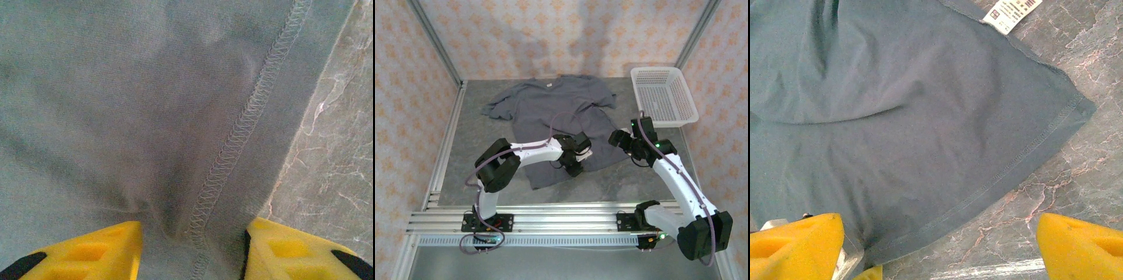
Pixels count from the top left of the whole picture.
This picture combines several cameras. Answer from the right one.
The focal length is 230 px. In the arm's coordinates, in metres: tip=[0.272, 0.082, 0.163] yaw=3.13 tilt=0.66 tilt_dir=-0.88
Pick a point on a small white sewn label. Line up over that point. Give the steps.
Small white sewn label: pixel (1011, 11)
Where the gripper would land: (1004, 178)
Offset right in the image ≈ 0.008 m
Offset up in the image ≈ 0.165 m
Image right, in the arm's axes = (cos(yaw), sin(yaw)) = (cos(3.13), sin(3.13)) = (-1.000, 0.012)
Image up, in the arm's axes = (-sin(yaw), cos(yaw)) = (-0.012, -1.000)
Move = offset right * image right + offset up * image up = 0.008 * (-1.000, 0.012) + 0.165 * (-0.012, -1.000) = (-0.010, -0.165) m
Target = tip + move = (0.272, 0.082) + (-0.010, -0.165) = (0.262, -0.083) m
Length of the move = sqrt((-0.010)^2 + (-0.165)^2) = 0.165 m
Already lined up (within 0.02 m)? 0.165 >= 0.02, so no
